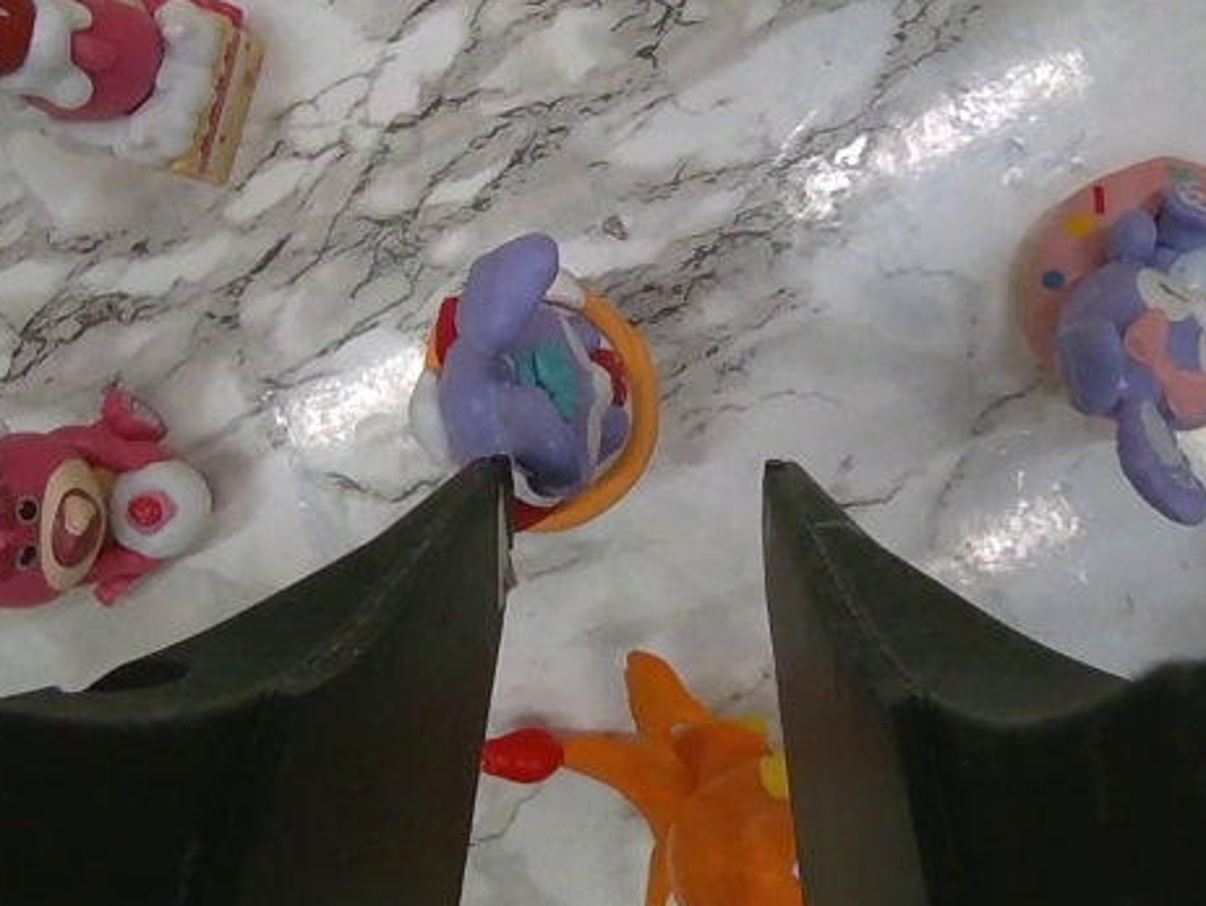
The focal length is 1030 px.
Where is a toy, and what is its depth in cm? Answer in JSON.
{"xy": [19, 518], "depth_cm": 20.5}
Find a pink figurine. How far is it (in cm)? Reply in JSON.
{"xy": [139, 71], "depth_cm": 21.3}
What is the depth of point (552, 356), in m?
0.175
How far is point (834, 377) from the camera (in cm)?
25.0
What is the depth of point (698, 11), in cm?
24.8
